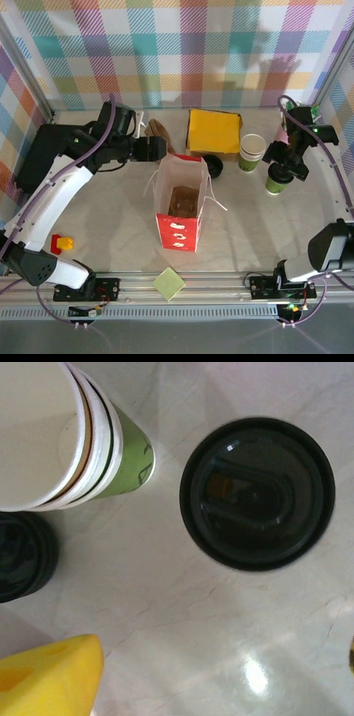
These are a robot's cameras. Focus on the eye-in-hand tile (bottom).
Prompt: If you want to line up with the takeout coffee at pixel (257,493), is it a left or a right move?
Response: right

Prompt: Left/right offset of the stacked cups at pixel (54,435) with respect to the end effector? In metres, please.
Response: left: 0.131 m

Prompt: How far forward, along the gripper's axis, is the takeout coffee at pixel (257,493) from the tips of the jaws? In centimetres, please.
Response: 8.2 cm

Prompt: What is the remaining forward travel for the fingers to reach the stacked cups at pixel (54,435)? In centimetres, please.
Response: 16.8 cm

